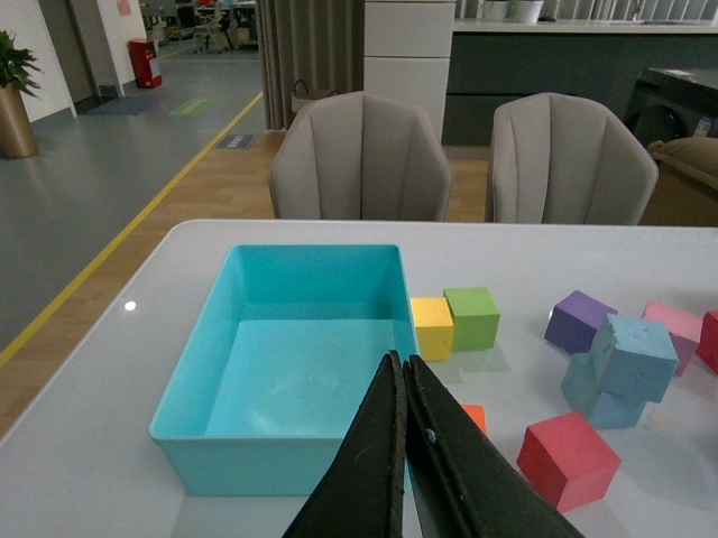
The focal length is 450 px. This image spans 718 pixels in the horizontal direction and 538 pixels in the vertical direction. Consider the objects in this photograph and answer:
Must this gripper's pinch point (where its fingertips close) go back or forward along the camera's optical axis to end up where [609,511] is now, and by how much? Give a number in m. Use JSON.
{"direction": "forward", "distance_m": 0.312}

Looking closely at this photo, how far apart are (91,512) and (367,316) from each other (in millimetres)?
390

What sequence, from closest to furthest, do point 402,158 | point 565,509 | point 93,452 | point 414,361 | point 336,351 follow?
point 414,361, point 565,509, point 93,452, point 336,351, point 402,158

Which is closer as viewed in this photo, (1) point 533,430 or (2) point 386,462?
(2) point 386,462

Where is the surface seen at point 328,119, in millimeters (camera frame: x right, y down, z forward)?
(-67, -351, 1006)

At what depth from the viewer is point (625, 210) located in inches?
41.66

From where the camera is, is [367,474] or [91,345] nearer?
[367,474]

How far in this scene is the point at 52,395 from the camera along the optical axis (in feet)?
1.752

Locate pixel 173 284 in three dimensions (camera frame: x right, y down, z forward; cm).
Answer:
(-30.4, 1.5, 73.5)

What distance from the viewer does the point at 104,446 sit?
47.5 cm

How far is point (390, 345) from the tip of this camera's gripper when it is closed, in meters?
0.505

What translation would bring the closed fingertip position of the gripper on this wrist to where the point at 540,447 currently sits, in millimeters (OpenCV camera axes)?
(158, 137, 306)

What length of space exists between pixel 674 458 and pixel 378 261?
1.333 feet

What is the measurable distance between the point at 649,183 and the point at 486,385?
0.788 meters

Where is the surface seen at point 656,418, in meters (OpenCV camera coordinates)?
(0.340, 0.163, 0.504)

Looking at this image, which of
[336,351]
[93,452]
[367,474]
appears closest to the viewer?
[367,474]

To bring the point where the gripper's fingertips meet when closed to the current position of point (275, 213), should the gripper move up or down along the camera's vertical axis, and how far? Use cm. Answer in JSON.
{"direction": "up", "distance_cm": 17.2}

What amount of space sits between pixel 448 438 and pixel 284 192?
102.2cm

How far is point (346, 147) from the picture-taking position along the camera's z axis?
1028 millimetres

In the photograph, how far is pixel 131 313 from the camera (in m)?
0.668

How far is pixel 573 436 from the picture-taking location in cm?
41.1

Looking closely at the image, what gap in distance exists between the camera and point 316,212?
110.1cm

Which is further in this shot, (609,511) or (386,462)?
(609,511)

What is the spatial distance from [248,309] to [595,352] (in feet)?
1.504

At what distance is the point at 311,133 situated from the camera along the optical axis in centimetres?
101.4

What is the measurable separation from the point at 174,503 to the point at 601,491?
401 millimetres

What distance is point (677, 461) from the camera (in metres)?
0.459
